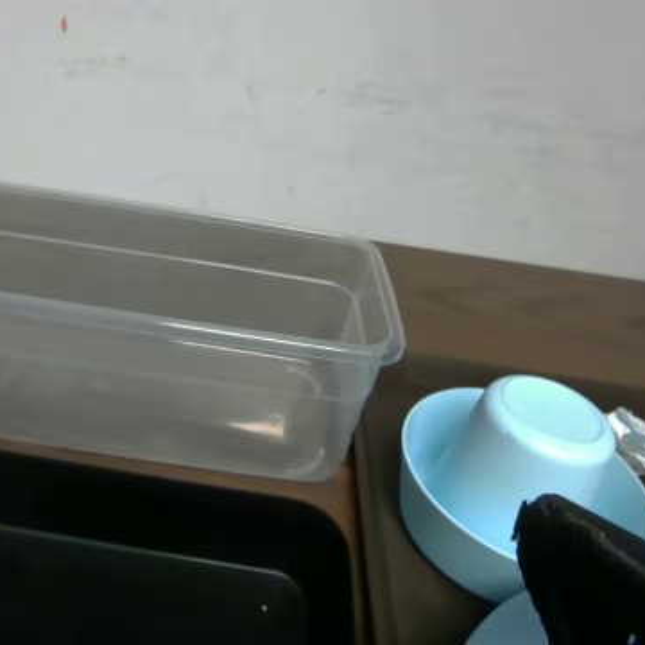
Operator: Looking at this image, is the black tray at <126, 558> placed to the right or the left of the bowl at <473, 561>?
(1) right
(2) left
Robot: (2)
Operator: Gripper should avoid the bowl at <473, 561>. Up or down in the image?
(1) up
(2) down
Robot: (1)
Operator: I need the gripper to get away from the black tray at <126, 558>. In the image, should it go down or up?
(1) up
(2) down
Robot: (1)
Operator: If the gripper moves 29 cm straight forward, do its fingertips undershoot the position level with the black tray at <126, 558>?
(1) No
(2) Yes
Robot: (1)
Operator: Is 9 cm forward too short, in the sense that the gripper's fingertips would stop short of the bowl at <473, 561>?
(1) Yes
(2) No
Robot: (1)
